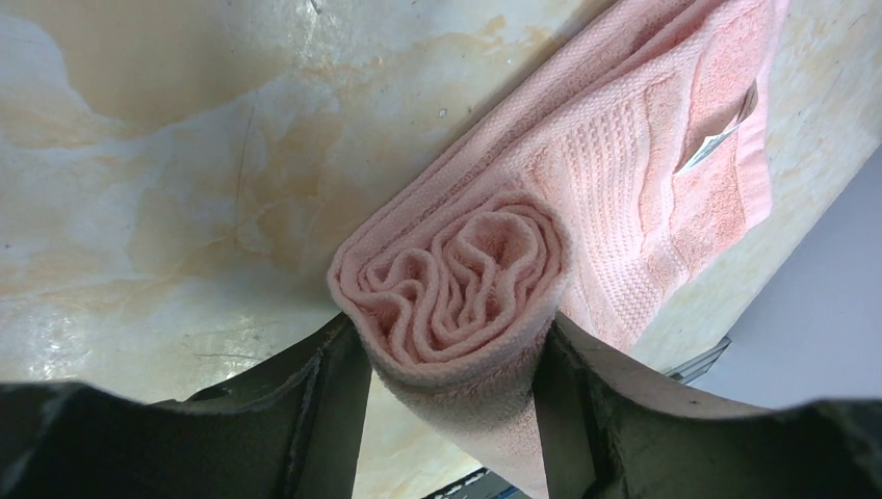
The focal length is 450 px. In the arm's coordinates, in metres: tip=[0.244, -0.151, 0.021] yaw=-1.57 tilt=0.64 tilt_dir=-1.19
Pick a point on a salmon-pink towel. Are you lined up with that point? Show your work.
Salmon-pink towel: pixel (459, 281)
Where the gripper would land if lowered straight down: (448, 307)
Error right in the image ≈ -0.005 m (as if seen from straight overhead; perspective puts the point's pixel right of the landing spot)
Error up in the image ≈ 0.021 m
Image right, in the arm's axes = (cos(yaw), sin(yaw)) = (cos(-1.57), sin(-1.57)) = (0.001, -1.000)
Image up, in the arm's axes = (-sin(yaw), cos(yaw)) = (1.000, 0.001)
Move = error right × image right + error up × image up = -0.005 × (0.001, -1.000) + 0.021 × (1.000, 0.001) = (0.021, 0.005) m
Target = tip + move = (0.244, -0.151) + (0.021, 0.005) = (0.265, -0.146) m
Distance to move = √(0.021² + 0.005²) = 0.022 m
Lined up (within 0.02 m)? 0.022 ≥ 0.02, so no
